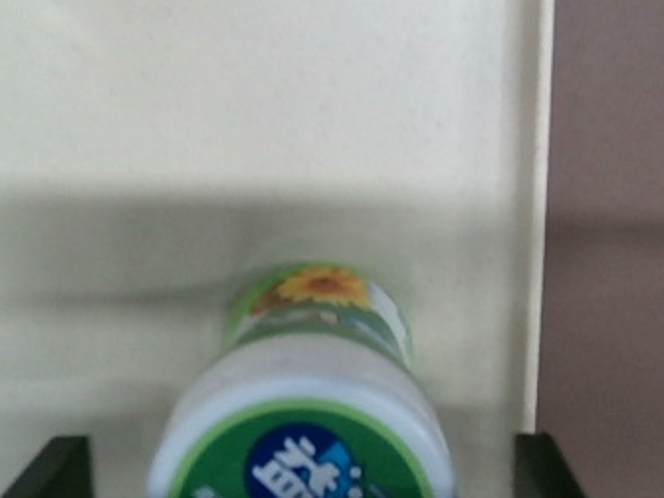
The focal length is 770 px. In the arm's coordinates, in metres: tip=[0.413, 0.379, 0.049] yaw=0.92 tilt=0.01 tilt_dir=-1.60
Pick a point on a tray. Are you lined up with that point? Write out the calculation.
Tray: pixel (284, 58)
Going straight down, the gripper lands at: (309, 446)
Error right in the image ≈ -0.009 m
Error up in the image ≈ 0.079 m
Image right, in the arm's axes = (cos(yaw), sin(yaw)) = (cos(0.92), sin(0.92)) = (0.606, 0.796)
Image up, in the arm's axes = (-sin(yaw), cos(yaw)) = (-0.796, 0.606)
Move = error right × image right + error up × image up = -0.009 × (0.606, 0.796) + 0.079 × (-0.796, 0.606) = (-0.068, 0.041) m
New position = tip + move = (0.413, 0.379) + (-0.068, 0.041) = (0.345, 0.420) m
Length of the move = √((-0.068)² + 0.041²) = 0.079 m
Lined up (within 0.02 m)? 0.079 ≥ 0.02, so no
